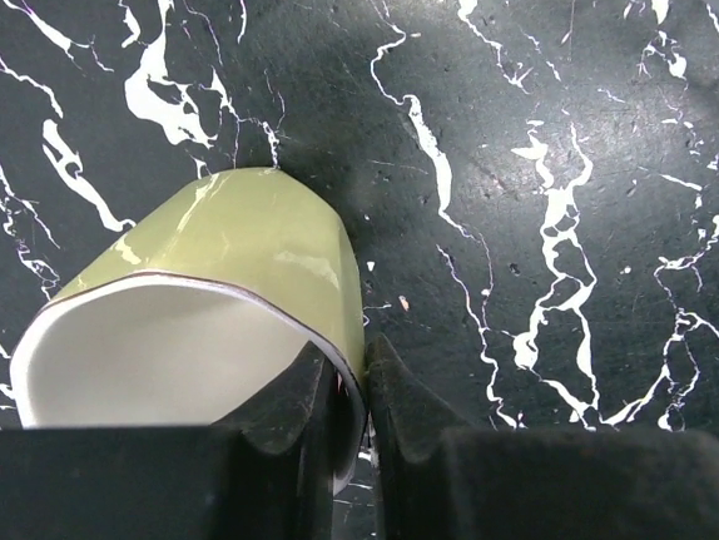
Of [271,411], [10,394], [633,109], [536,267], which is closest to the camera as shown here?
[271,411]

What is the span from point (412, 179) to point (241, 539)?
7.02 inches

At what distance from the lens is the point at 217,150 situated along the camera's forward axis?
203 millimetres

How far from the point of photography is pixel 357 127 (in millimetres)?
195

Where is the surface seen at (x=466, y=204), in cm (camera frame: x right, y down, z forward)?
(4.5, -2.7, 20.5)

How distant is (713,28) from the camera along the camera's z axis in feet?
0.566

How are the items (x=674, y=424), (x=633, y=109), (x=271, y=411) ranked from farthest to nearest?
1. (x=674, y=424)
2. (x=633, y=109)
3. (x=271, y=411)

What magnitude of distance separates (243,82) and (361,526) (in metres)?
0.255

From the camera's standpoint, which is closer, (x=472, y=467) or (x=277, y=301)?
(x=472, y=467)

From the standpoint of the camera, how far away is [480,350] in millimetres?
235

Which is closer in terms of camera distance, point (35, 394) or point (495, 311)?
point (35, 394)

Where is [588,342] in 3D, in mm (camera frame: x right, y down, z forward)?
(108, 34, 229)

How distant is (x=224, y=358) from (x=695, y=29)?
202 millimetres

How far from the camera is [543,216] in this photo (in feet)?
0.673

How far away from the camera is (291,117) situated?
0.195 meters

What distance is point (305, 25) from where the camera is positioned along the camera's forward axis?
18.1cm

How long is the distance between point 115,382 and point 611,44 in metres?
0.203

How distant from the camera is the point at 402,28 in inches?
7.06

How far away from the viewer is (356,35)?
7.14 inches

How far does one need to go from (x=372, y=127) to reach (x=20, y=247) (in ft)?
0.572

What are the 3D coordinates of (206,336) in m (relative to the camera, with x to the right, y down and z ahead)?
(-0.052, 0.023, 0.167)

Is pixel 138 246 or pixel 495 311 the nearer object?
pixel 138 246

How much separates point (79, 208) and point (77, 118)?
0.131 ft
